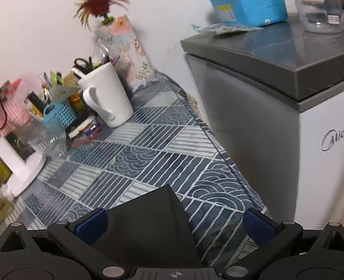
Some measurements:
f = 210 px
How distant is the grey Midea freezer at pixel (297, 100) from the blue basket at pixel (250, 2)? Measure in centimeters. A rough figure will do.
32 cm

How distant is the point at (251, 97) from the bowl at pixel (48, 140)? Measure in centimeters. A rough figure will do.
47 cm

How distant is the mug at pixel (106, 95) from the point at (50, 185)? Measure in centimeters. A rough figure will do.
21 cm

